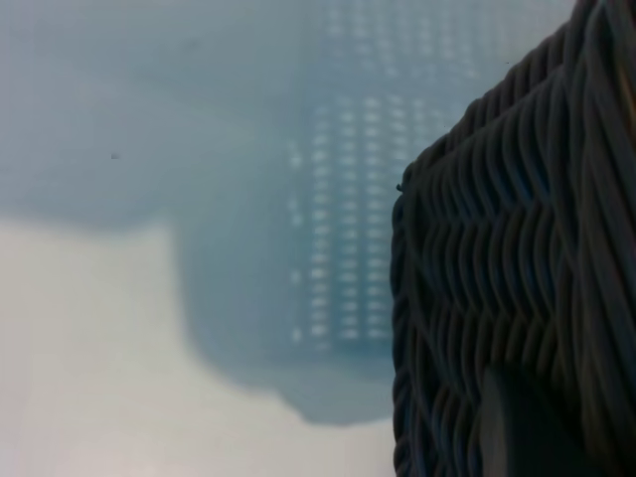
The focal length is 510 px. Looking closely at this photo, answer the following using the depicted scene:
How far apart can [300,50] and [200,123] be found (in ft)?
0.16

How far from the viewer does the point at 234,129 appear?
0.19m

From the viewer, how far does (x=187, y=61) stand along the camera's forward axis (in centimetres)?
18.6

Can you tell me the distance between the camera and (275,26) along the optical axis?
0.636ft

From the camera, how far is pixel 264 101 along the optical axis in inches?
7.68

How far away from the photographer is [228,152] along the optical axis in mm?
193

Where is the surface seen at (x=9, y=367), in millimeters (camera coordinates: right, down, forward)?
(-105, 47, 173)

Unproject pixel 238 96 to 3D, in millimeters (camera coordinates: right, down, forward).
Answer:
(-32, -48, 192)

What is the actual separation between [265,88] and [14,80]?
0.274 feet

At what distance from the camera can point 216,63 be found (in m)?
0.19

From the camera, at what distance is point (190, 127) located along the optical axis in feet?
0.61

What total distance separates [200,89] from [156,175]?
0.04 meters

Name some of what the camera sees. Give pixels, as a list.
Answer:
- weave (516,278)

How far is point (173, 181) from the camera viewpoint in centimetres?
18.7
